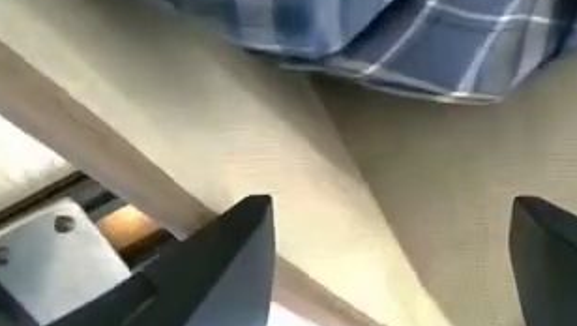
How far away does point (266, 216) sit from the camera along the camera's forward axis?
3.79 inches

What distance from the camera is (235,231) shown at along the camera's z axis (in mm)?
89

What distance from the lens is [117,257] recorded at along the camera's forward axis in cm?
31.3

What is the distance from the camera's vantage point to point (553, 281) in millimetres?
89

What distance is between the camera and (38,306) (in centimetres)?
30.6

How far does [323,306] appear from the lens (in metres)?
0.128

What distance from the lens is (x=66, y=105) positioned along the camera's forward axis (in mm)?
98

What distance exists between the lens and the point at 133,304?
69mm

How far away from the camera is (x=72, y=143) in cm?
9.9
